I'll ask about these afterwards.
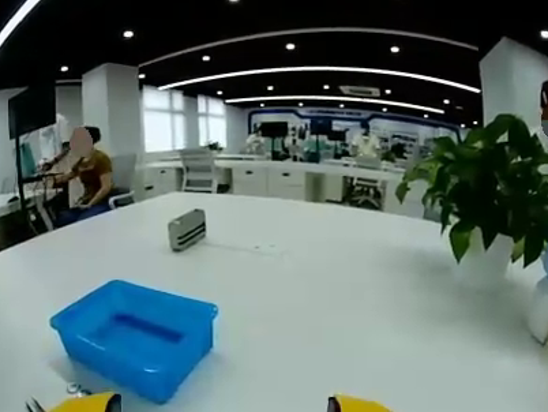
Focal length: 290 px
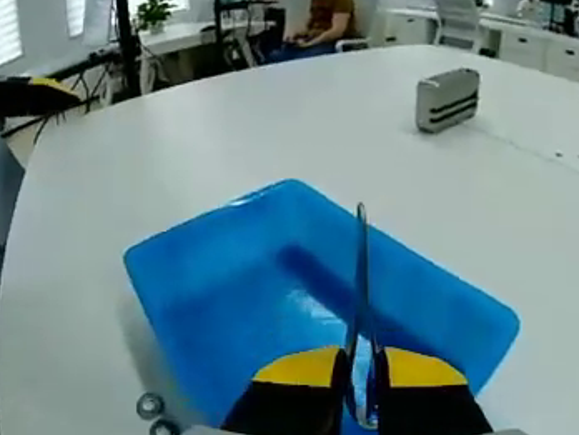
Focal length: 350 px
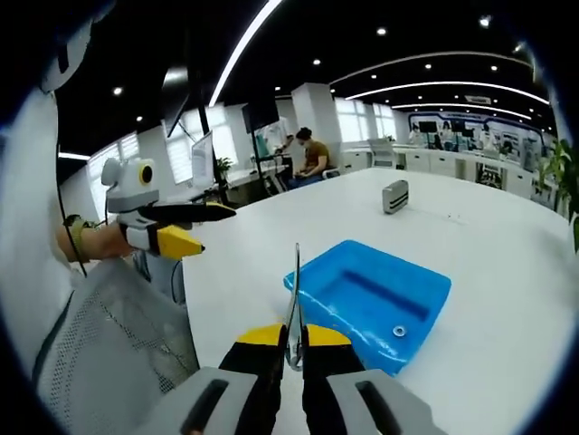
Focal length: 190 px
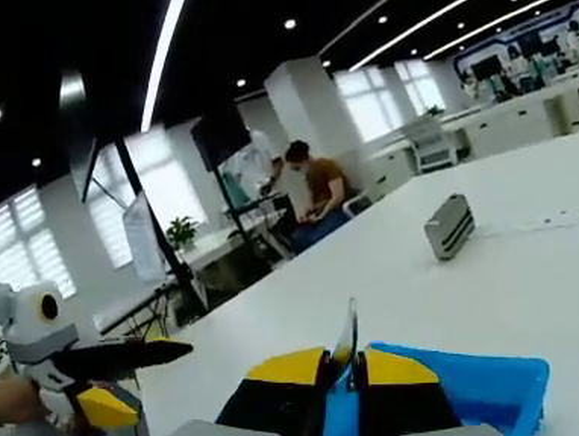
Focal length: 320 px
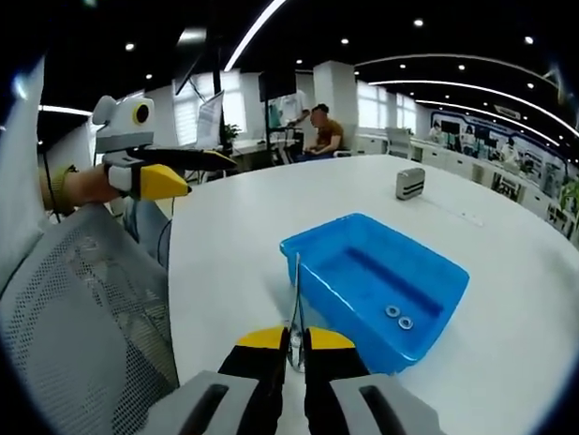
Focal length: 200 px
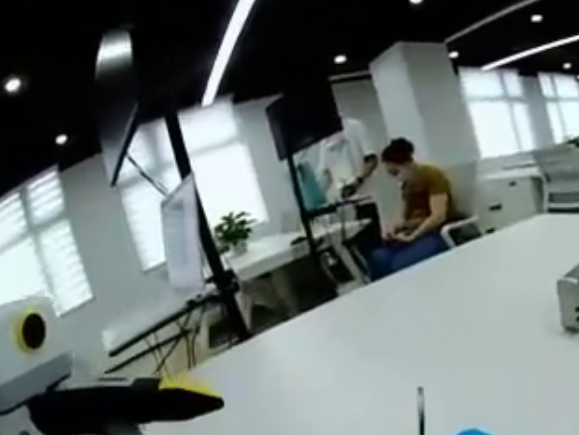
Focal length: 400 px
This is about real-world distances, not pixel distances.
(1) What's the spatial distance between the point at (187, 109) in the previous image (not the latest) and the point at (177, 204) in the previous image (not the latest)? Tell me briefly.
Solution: 3.92 meters
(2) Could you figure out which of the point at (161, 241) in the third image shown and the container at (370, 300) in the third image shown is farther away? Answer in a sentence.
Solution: The container at (370, 300) in the third image shown is the more distant one.
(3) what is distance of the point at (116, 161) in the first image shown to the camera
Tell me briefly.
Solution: 2.04 meters from the camera.
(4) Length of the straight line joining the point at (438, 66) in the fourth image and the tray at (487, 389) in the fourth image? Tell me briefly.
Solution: Roughly 5.76 meters in a straight line.
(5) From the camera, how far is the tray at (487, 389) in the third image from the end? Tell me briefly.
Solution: Somewhere near 0.17 meters.
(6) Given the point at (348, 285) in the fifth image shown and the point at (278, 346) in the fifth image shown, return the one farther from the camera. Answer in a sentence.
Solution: The point at (348, 285) in the fifth image shown lies farther out.
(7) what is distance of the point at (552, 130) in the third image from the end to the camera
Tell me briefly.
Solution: Somewhere near 1.70 meters.
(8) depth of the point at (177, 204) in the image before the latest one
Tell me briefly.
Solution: It's 0.52 meters away.
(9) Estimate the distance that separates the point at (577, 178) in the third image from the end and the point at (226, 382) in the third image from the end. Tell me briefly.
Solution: roughly 0.69 meters
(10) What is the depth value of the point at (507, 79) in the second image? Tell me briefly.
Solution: About 0.62 meters from the camera.
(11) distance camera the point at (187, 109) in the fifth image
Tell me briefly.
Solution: Its depth is about 3.23 meters.
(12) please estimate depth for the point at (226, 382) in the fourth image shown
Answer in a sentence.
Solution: The point at (226, 382) in the fourth image shown sits about 0.42 meters away.
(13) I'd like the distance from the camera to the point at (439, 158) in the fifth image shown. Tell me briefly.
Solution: 1.85 meters, roughly.
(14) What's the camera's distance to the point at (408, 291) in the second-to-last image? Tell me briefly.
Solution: Somewhere near 0.18 meters.
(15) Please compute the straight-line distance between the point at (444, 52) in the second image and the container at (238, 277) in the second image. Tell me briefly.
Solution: They're about 0.96 meters apart.
